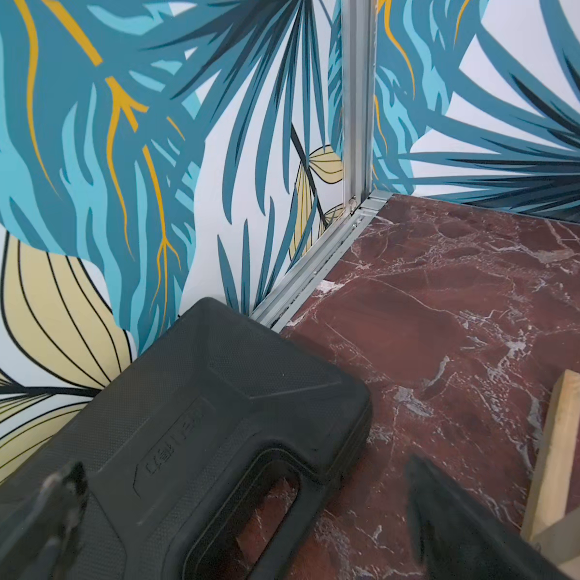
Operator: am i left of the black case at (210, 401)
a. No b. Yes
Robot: a
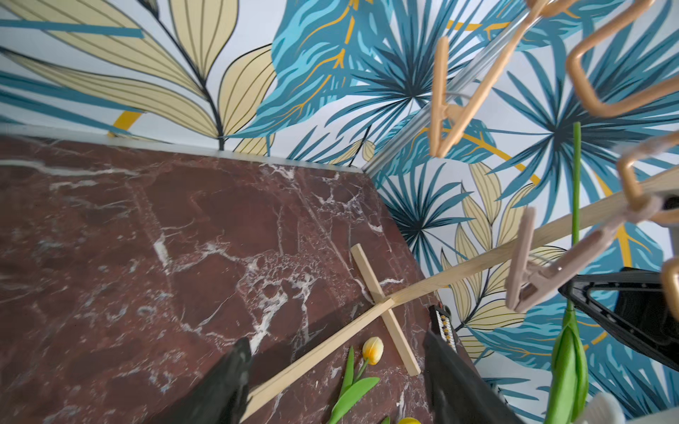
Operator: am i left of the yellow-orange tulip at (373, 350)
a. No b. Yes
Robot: b
